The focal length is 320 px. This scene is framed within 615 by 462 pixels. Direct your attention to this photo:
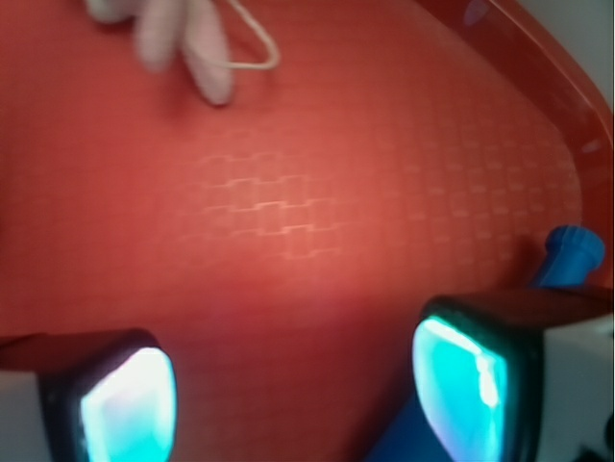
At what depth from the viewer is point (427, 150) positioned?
0.360 ft

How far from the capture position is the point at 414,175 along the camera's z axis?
10.8 cm

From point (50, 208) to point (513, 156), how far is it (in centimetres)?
16.1

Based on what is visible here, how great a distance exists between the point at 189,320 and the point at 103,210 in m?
0.043

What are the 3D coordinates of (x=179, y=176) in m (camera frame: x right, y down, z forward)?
(-0.036, -0.019, 0.100)

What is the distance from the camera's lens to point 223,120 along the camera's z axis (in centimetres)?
10.3

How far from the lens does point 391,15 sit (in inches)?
4.41

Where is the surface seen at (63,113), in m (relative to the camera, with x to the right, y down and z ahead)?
(-0.074, -0.040, 0.097)

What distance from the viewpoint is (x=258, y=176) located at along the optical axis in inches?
4.04

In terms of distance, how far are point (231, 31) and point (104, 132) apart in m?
0.054

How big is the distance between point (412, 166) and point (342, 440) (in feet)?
0.309

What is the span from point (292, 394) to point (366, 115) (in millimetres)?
96

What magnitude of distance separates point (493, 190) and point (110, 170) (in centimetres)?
13.1

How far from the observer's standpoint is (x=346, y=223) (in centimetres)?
10.5

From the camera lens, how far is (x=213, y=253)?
0.326 ft

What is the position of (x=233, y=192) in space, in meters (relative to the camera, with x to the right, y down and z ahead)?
(-0.019, -0.014, 0.101)

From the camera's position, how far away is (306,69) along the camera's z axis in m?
0.107

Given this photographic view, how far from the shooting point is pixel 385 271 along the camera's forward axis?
105 mm
